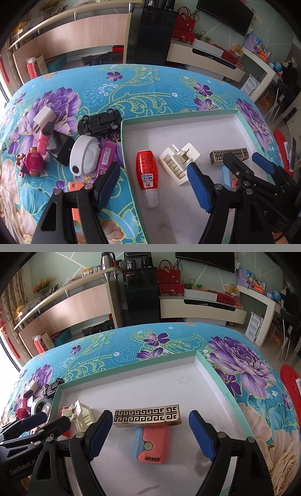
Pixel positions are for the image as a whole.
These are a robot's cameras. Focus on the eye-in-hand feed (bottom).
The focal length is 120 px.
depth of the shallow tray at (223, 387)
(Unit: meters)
Roughly 0.153 m.

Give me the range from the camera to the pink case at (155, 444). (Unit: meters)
Roughly 0.119 m.

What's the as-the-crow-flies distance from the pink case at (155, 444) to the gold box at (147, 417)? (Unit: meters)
Roughly 0.034 m.

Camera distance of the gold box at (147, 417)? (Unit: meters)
Roughly 0.123 m.

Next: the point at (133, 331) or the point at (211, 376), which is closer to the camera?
The point at (211, 376).

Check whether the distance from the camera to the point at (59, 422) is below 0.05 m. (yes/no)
No.

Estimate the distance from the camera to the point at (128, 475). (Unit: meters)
Roughly 0.110 m.

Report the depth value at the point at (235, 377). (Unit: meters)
Roughly 0.190 m.

